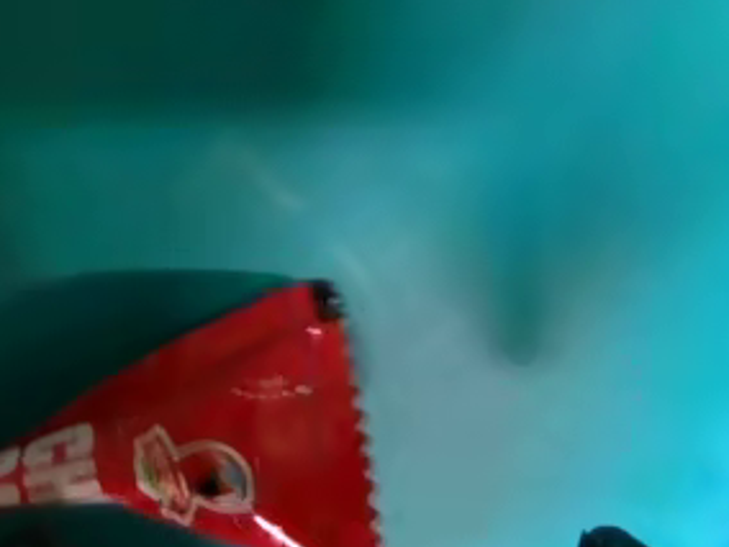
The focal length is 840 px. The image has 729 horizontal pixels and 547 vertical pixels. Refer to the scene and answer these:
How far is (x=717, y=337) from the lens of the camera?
0.113 metres

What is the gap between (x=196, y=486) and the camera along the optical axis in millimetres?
98

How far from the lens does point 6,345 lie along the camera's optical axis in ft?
0.355

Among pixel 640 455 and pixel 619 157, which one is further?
pixel 640 455

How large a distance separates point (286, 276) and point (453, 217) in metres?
0.022

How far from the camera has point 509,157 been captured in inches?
3.86

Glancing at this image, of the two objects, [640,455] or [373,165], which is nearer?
[373,165]

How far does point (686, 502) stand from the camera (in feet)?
0.422

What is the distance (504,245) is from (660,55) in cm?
2.8

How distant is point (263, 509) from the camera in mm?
101

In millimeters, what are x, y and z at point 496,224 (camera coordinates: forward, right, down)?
(102, 16, -6)

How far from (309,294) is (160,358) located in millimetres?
20

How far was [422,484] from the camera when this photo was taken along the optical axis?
4.89 inches

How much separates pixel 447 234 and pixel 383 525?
5.1cm

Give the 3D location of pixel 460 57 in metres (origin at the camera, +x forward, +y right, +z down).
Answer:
(0.092, 0.010, -0.024)

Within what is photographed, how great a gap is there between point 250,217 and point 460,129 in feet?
0.088

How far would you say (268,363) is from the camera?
0.099 meters

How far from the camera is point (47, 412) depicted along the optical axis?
11.4 cm

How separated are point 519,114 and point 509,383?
0.127 ft

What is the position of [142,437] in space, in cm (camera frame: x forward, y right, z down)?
(9.6, -2.6, 1.9)

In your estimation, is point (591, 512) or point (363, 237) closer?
point (363, 237)
